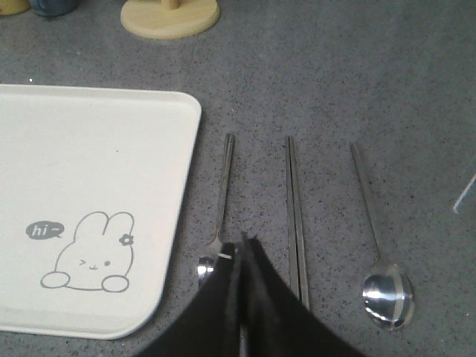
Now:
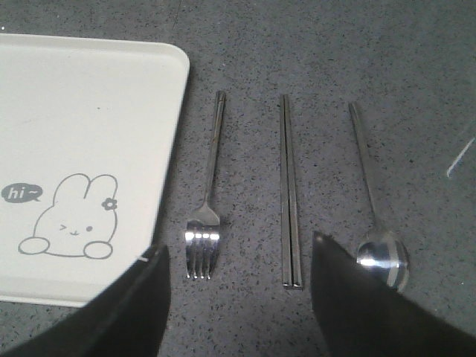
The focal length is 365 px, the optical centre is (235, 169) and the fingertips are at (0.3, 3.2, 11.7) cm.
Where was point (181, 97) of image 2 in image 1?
[193, 140]
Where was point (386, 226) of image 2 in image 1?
[390, 259]
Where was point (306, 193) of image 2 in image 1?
[312, 227]
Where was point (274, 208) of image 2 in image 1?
[282, 242]
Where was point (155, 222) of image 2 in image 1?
[169, 257]
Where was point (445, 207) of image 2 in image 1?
[446, 240]
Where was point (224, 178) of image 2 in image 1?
[233, 214]
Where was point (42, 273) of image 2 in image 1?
[63, 306]
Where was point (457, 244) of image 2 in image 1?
[459, 276]
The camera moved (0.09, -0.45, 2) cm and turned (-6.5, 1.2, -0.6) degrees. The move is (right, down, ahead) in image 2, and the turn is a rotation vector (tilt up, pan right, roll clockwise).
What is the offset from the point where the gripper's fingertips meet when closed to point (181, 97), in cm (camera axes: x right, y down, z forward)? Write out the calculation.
Match in image 1: (193, 140)
Lens distortion: small
Corrected for the turn = (193, 140) rotated by (6.5, -1.2, 0.6) degrees = (185, 97)
Disparity in x = 185 - 181 = 4 px, too small to triangulate
Depth by eye ≈ 34.1 cm
Right of the camera = (x - centre x) * depth / focal length = (181 - 235) * 34.1 / 365 = -5.0 cm
Down from the camera = (y - centre y) * depth / focal length = (97 - 169) * 34.1 / 365 = -6.7 cm
Offset = (right, down, depth) - fingertips = (-5.0, -6.7, 34.1) - (0.3, 3.2, 11.7) = (-5.3, -9.9, 22.4) cm
If I closed now, would that point be between the fingertips? no
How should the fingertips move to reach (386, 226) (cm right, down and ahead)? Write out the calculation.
Match in image 1: (390, 259)
Lens distortion: small
Corrected for the turn = (390, 259) rotated by (6.5, -1.2, 0.6) degrees = (377, 217)
Disparity in x = 377 - 386 = -9 px, too small to triangulate
Depth by eye ≈ 28.0 cm
Right of the camera ≈ 11.4 cm
Down from the camera ≈ 4.3 cm
Offset = (right, down, depth) - fingertips = (11.4, 4.3, 28.0) - (0.3, 3.2, 11.7) = (11.1, 1.1, 16.3) cm
If I closed now, would that point be between the fingertips? no
